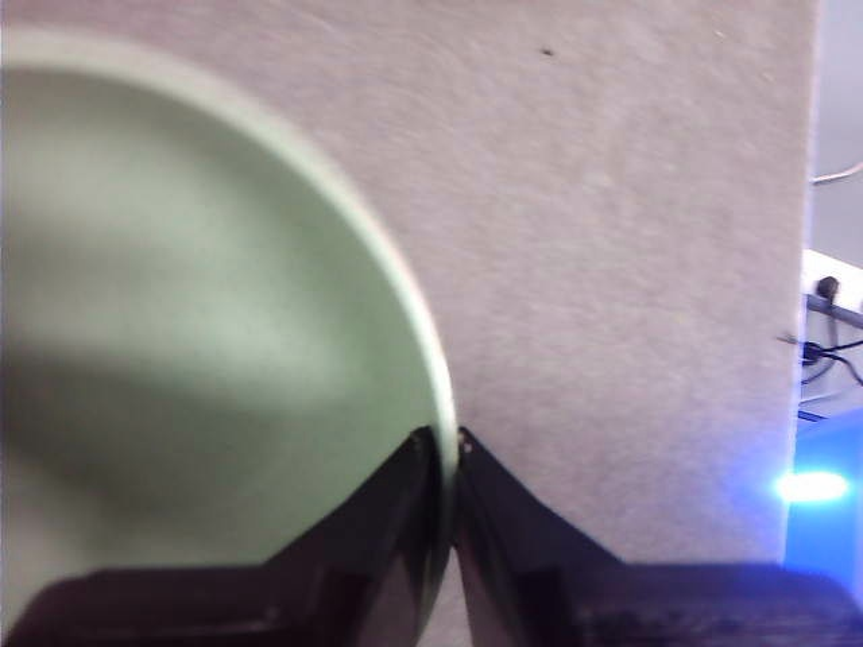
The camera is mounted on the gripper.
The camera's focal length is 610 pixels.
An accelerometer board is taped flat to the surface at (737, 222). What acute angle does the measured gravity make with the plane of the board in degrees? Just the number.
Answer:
90
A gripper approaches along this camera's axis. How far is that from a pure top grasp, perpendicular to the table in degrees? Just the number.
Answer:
15
